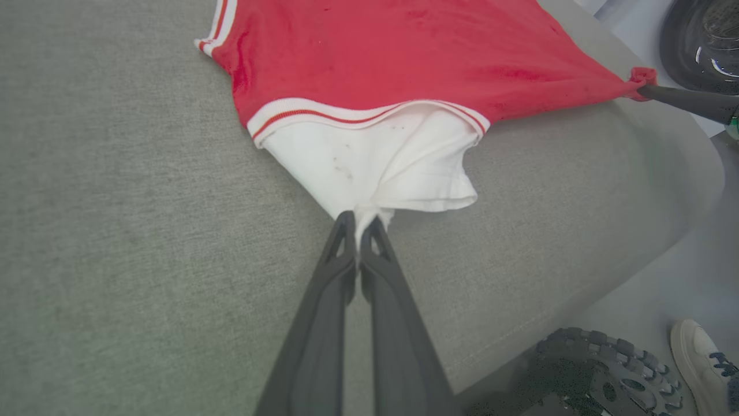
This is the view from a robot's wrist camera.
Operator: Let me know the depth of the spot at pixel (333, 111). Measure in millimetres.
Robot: 177 millimetres
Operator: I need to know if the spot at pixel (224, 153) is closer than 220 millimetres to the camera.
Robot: yep
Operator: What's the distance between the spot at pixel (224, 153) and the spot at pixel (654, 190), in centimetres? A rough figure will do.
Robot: 42 centimetres
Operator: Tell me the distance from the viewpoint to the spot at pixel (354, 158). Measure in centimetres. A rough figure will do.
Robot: 16 centimetres
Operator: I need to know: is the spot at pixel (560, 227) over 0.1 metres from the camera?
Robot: yep
